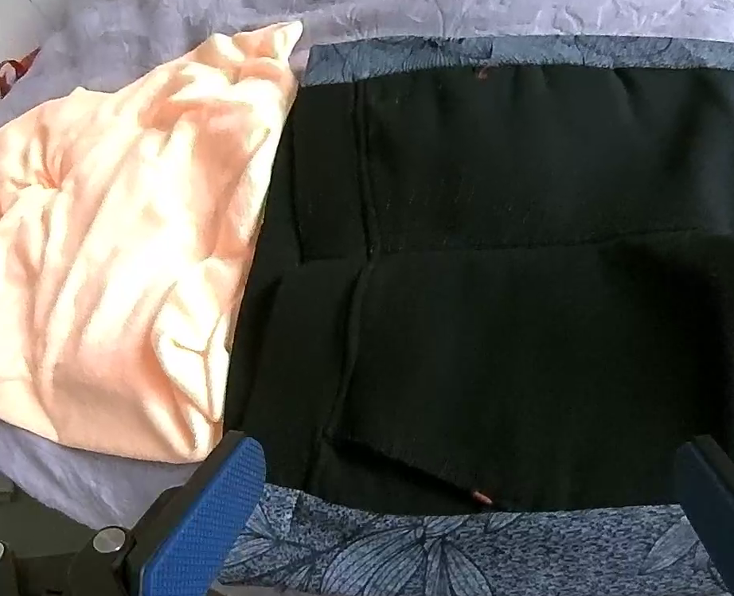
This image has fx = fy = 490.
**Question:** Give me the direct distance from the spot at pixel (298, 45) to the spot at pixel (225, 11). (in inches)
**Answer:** 5.3in

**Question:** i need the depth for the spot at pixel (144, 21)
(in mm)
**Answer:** 475mm

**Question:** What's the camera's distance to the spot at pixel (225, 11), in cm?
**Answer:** 43.5cm

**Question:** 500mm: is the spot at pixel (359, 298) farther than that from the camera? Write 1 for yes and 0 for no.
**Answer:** 0

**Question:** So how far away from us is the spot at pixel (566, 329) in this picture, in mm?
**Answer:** 231mm

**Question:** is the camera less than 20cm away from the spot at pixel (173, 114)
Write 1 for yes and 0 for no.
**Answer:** 0

